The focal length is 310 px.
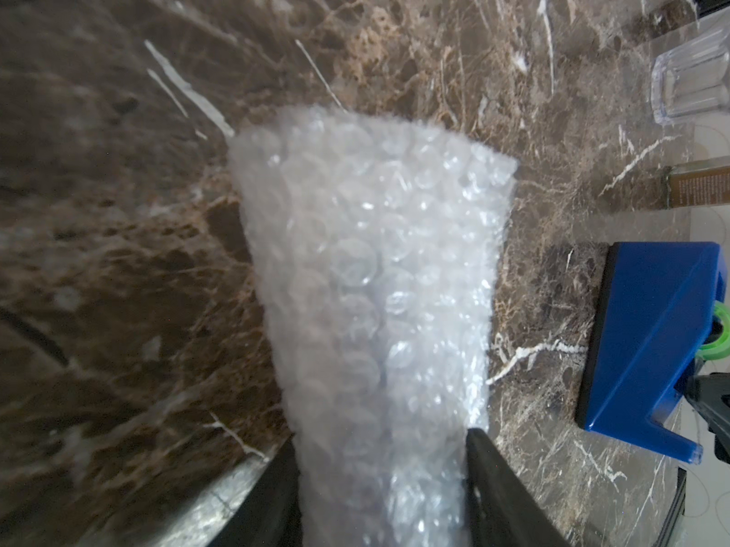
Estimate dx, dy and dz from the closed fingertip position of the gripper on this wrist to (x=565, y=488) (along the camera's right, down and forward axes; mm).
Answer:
(154, 110, 138)

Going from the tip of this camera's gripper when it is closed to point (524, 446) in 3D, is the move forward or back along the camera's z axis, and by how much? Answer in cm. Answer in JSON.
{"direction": "forward", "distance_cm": 10.0}

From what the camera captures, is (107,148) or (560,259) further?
(560,259)

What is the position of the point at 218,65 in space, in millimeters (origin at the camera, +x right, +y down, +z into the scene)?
(-41, -55, 89)

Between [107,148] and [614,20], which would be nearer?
[107,148]

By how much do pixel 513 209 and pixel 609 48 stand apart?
0.185 meters

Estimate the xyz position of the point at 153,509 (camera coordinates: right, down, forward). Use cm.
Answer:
(-5.7, 6.0, 8.7)

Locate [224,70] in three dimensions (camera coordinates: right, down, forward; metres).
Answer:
(-0.039, -0.054, 0.090)

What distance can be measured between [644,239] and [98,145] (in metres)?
0.431

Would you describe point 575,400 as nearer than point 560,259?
No

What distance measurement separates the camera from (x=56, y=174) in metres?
0.074

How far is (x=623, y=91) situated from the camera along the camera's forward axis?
0.254 m

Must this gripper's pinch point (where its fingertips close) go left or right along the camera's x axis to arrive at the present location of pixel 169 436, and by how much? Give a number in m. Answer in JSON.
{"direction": "left", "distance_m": 0.060}

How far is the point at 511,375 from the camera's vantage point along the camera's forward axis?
181mm

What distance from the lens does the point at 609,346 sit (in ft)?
0.758

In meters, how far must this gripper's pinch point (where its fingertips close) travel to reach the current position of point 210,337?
0.061

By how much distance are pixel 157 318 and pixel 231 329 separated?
1.8 cm

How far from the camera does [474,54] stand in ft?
0.480

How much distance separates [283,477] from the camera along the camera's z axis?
7.6 centimetres

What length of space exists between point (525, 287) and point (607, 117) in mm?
172

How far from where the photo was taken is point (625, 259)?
0.791 feet

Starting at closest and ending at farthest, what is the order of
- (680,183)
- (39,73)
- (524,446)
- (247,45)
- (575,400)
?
(39,73)
(247,45)
(524,446)
(575,400)
(680,183)

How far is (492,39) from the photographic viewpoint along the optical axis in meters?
0.153

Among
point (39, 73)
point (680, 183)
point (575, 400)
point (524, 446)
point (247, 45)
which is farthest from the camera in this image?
point (680, 183)

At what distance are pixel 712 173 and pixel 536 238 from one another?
304 mm

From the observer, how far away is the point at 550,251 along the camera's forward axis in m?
0.199

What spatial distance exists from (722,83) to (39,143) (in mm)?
461
